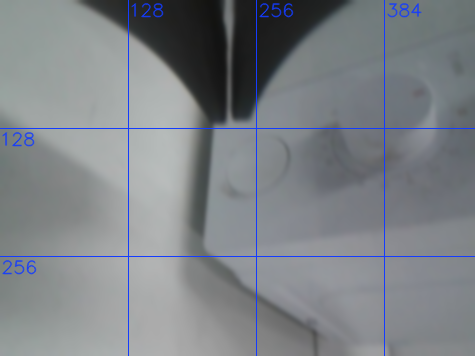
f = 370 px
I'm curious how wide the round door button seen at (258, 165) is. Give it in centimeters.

3.6

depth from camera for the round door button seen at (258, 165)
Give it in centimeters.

18.9

